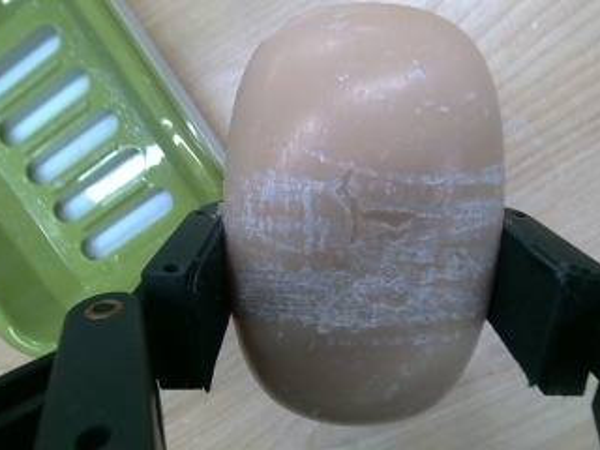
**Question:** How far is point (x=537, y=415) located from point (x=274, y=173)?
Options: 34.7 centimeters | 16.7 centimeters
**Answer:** 16.7 centimeters

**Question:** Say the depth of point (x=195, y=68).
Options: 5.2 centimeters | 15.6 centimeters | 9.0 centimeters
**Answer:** 15.6 centimeters

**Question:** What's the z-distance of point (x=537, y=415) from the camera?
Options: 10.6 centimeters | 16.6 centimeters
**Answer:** 16.6 centimeters

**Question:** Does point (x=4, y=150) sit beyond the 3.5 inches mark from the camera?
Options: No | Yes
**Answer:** Yes

